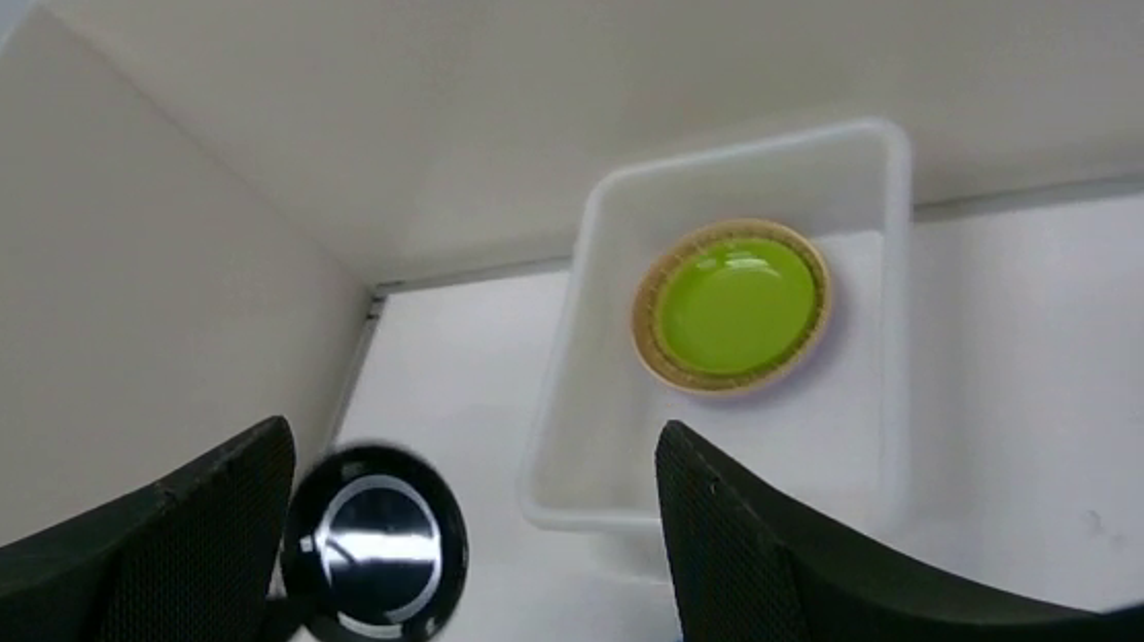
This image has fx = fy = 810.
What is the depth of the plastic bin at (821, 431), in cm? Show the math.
Actual span ≈ 30.4 cm
Edges: (560, 323), (906, 328)
Span in pixels = √((906 - 560)² + (328 - 323)²) = 346 px
Depth = focal length · actual span / span in pixels = 810 · 30.4 / 346 = 71.2 cm
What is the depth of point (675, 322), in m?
0.821
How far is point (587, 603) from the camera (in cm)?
75.0
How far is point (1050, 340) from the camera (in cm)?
65.3
